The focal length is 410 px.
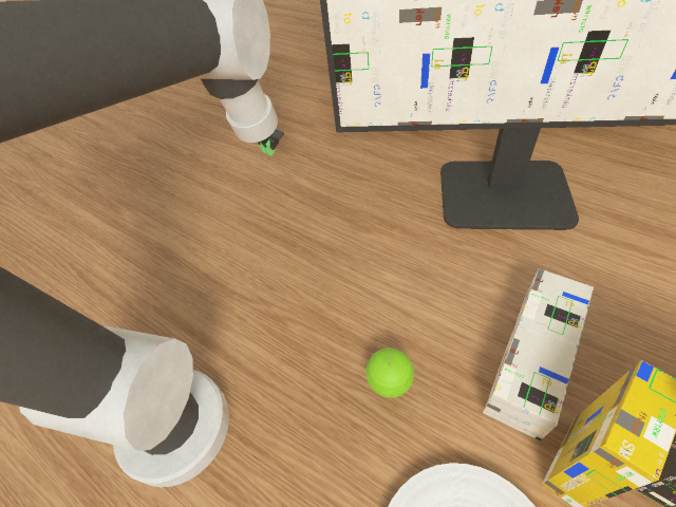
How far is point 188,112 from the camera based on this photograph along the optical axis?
40.57 inches

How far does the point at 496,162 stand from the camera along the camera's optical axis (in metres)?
0.699

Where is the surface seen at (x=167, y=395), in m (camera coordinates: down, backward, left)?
(0.143, -0.416, 0.172)

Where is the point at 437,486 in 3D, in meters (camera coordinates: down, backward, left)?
(0.263, -0.465, -0.113)

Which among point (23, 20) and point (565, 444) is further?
point (565, 444)

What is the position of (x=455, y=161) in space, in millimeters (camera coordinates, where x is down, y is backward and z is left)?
(-183, -818, -234)

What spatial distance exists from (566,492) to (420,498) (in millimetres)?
153

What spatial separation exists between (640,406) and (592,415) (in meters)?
0.090

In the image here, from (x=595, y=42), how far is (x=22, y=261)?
98.9 centimetres

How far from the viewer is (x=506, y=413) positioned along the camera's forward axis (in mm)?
486

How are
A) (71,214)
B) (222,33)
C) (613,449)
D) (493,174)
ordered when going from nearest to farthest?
(613,449) → (222,33) → (493,174) → (71,214)

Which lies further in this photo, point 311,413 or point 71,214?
point 71,214

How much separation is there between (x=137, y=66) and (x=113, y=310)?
460 millimetres

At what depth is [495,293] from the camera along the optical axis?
625 mm

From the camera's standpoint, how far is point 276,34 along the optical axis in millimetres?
1254

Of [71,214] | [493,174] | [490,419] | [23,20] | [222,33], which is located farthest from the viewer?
[71,214]

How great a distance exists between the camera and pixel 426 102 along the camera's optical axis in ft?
2.022

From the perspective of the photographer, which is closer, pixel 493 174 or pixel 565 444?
pixel 565 444

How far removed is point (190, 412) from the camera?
49.7cm

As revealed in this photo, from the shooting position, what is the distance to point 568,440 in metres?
0.461

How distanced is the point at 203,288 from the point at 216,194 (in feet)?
0.748

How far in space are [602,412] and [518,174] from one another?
437mm

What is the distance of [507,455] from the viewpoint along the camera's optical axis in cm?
48.8
